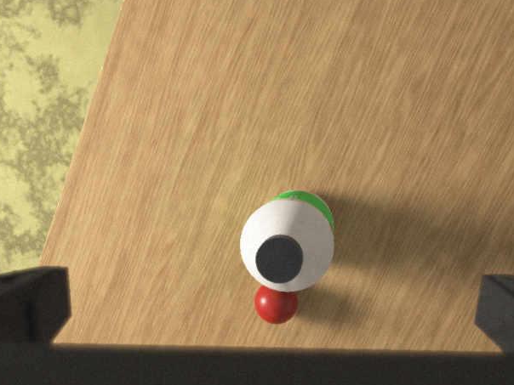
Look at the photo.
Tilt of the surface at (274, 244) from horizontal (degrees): 0
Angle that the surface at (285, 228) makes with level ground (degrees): 56
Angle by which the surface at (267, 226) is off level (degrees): 56
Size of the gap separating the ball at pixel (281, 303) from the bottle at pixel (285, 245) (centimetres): 1.9
